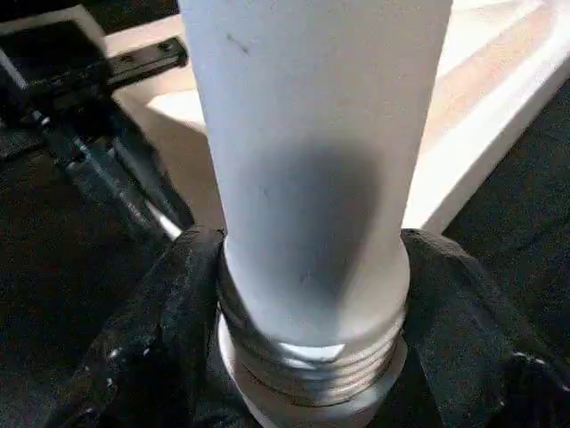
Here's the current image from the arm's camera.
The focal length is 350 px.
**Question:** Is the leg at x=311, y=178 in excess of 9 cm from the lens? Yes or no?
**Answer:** No

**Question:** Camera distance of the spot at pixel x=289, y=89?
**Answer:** About 4 cm.

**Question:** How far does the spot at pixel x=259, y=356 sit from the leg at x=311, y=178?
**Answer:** Close to 5 cm.

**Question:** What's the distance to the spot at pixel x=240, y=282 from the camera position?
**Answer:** That's 8 cm.

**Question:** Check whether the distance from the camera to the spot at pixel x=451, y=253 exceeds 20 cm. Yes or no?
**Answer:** No

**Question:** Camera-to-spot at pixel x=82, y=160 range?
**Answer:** Roughly 16 cm from the viewpoint.

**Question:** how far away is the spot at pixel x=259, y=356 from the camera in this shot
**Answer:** Around 8 cm.

